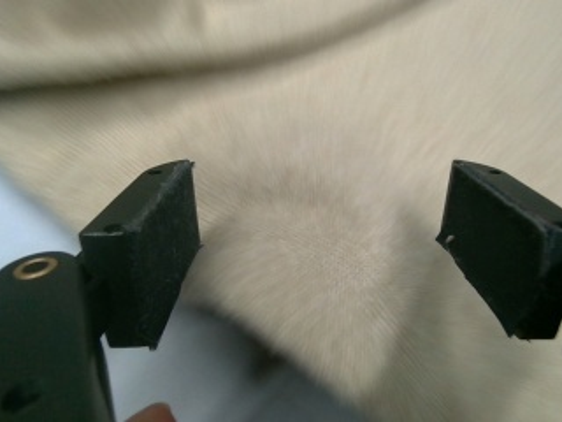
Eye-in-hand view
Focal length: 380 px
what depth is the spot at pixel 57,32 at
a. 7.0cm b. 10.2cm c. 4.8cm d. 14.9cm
d
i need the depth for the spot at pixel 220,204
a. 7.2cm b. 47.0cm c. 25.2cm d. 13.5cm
d
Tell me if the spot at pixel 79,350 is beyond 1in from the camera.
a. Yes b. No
a
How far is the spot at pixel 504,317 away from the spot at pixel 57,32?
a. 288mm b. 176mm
b
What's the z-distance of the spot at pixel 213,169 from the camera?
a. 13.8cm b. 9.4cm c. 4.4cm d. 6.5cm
a
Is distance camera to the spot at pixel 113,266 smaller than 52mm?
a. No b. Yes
a
